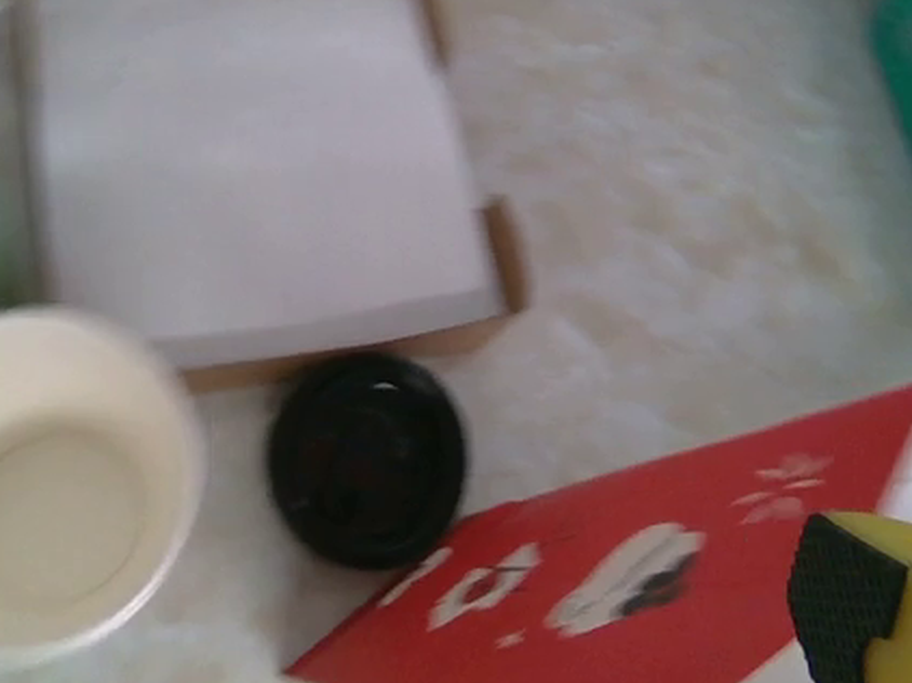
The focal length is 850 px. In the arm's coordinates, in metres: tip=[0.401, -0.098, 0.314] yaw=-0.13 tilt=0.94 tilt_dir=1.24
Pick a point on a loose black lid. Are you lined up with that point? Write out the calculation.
Loose black lid: at (366, 457)
Spot straight below the gripper: (180, 625)
Gap right in the image ~ 0.072 m
Gap up in the image ~ 0.069 m
Image right, in the arm's axes = (cos(yaw), sin(yaw)) = (cos(-0.13), sin(-0.13)) = (0.992, -0.130)
Image up, in the arm's axes = (-sin(yaw), cos(yaw)) = (0.130, 0.992)
Move = gap right * image right + gap up * image up = 0.072 * (0.992, -0.130) + 0.069 * (0.130, 0.992) = (0.080, 0.059) m
Goal = tip + move = (0.401, -0.098) + (0.080, 0.059) = (0.481, -0.039) m
Distance to move = sqrt(0.080**2 + 0.059**2) = 0.099 m
Lined up (within 0.02 m)? 0.099 >= 0.02, so no
